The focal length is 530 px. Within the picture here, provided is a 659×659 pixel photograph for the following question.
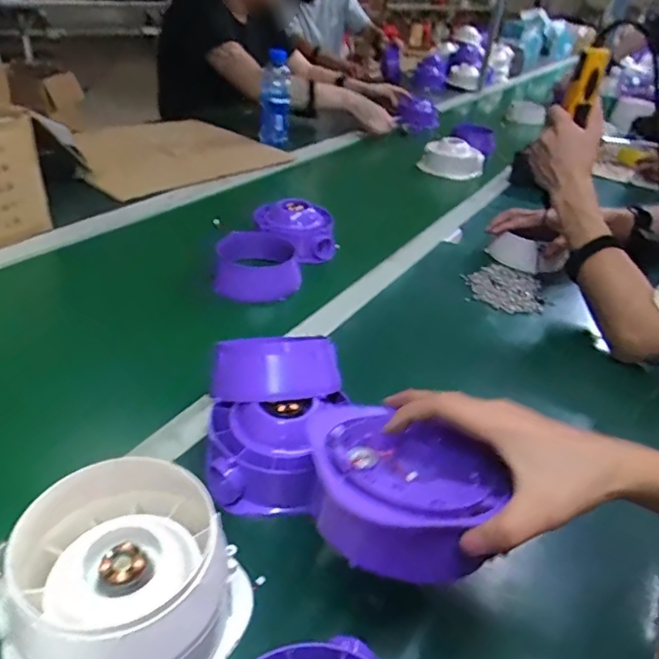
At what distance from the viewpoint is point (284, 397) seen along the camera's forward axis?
46.8 centimetres

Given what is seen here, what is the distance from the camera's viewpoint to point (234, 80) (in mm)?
1427

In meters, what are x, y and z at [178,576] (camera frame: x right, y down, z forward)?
(-0.097, 0.158, 0.342)

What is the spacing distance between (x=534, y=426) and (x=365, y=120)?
3.983 ft

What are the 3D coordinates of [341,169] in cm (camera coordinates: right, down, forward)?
(3.5, -46.2, 153.5)

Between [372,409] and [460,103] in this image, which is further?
[460,103]

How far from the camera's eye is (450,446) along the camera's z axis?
391 millimetres

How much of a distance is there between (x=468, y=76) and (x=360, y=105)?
839 mm

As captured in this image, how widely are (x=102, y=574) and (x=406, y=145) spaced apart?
124.8cm

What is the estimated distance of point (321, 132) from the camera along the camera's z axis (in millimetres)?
1513

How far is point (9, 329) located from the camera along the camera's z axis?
107.1cm

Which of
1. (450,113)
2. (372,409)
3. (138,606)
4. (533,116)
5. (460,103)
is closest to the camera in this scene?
(138,606)

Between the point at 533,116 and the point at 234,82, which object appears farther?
the point at 533,116

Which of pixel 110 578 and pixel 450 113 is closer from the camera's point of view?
pixel 110 578

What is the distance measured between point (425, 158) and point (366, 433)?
103.2 centimetres

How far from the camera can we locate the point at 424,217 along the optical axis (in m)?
1.393

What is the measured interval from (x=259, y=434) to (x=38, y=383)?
86.1cm

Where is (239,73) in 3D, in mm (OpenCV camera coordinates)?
(-234, -668, 1391)

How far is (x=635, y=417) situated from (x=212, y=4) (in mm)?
1366

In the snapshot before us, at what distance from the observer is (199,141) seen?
1.198m

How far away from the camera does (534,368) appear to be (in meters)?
0.699

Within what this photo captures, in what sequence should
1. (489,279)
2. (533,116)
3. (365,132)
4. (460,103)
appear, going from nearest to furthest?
(489,279) < (365,132) < (533,116) < (460,103)

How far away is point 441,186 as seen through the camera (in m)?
1.288
